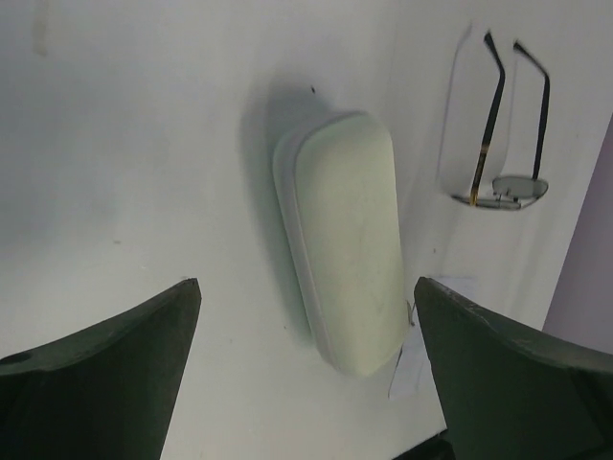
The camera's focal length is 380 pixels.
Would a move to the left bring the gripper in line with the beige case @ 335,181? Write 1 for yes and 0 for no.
0
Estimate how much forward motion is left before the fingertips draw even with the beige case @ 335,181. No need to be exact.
2 in or so.
